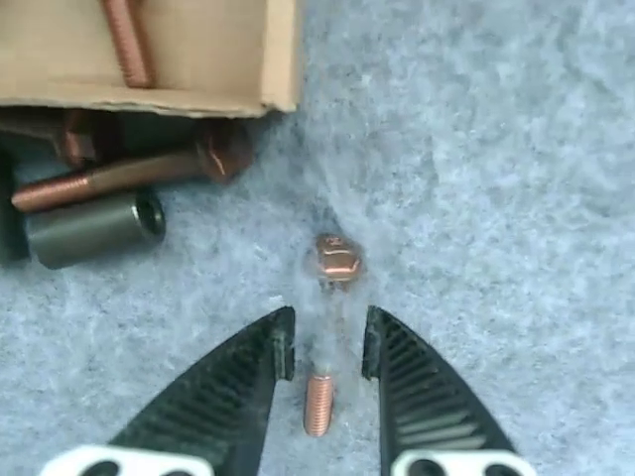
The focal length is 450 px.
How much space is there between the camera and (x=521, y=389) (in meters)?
0.15

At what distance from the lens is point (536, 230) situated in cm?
13.4

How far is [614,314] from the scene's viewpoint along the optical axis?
0.14m

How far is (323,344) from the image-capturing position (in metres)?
0.15

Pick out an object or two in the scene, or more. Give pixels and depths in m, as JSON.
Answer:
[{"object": "copper bolt", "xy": [337, 258], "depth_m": 0.135}]

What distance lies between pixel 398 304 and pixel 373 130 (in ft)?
0.18

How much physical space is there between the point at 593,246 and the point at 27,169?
0.572 feet

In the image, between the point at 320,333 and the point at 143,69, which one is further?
the point at 320,333

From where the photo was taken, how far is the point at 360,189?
5.28 inches

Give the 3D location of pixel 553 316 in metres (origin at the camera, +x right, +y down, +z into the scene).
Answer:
(0.070, 0.025, 0.140)

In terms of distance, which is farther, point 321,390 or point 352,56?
point 321,390

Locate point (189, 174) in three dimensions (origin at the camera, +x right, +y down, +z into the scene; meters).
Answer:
(-0.041, -0.019, 0.131)

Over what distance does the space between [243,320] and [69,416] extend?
0.263 ft

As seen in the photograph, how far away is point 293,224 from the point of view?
13.9 centimetres

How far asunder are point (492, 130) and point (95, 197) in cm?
11.8

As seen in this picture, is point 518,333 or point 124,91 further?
point 518,333

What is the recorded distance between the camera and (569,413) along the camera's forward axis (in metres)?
0.15

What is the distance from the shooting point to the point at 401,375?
0.10m
